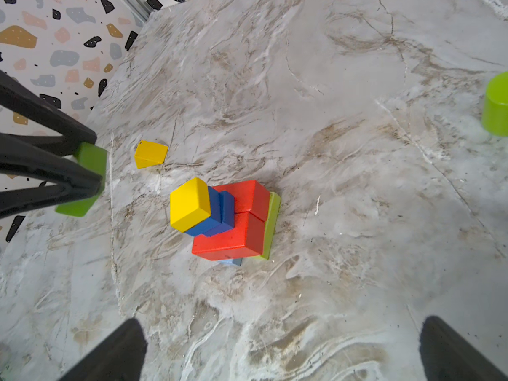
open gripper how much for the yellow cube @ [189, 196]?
3.4 cm.
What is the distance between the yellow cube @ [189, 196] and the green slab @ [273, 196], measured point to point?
8.8 cm.
